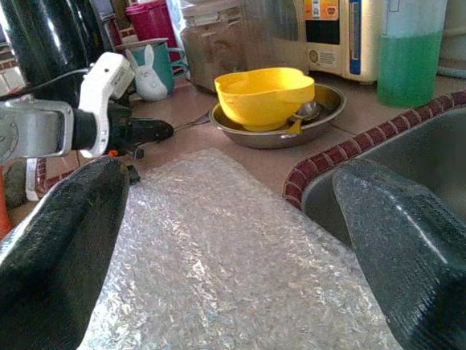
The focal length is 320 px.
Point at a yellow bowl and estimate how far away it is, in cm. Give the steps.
Pixel: (258, 100)
Opposite edges: (221, 106), (313, 93)
Span in the image = √((313 − 221)² + (106 − 93)²) = 93 px
True span ≈ 11.1 cm
Distance = focal length × true span / span in the image = 320 × 11.1 / 93 = 38.2 cm
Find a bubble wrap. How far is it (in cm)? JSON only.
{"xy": [219, 265], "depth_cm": 21.1}
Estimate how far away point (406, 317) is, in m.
0.066
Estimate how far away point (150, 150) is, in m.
0.426
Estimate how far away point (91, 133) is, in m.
0.352
